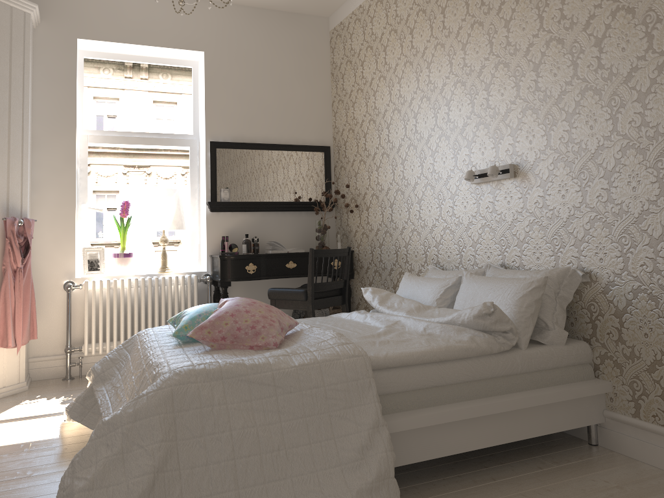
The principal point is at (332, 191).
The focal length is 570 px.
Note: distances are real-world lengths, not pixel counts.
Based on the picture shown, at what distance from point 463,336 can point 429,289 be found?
29.4 inches

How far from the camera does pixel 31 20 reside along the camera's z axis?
4005 millimetres

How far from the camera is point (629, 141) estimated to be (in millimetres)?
2321

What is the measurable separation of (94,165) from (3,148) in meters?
0.87

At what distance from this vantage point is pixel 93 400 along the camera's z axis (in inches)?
105

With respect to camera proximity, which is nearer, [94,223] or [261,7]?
[94,223]

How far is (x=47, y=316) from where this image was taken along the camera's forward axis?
13.3 ft

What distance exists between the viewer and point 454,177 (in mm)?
3412

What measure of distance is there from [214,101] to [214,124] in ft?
0.62

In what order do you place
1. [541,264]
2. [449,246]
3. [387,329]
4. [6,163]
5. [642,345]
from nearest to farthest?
[642,345]
[387,329]
[541,264]
[449,246]
[6,163]

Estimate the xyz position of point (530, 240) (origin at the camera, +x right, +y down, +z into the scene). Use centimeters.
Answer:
(98, 24, 283)

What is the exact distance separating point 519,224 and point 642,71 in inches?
37.3

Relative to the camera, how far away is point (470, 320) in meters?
2.36

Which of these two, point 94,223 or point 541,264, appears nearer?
point 541,264

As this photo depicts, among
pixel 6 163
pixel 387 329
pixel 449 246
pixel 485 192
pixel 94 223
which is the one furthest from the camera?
pixel 94 223

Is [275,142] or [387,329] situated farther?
[275,142]

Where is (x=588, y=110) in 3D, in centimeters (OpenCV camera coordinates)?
(112, -35, 251)

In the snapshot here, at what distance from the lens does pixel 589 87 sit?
2505 mm

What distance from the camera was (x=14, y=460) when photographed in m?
2.47

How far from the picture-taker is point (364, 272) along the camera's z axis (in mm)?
4492

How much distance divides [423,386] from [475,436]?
272 millimetres

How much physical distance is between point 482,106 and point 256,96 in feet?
7.32

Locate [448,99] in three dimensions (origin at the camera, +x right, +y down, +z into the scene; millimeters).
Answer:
(707, -558, 3473)
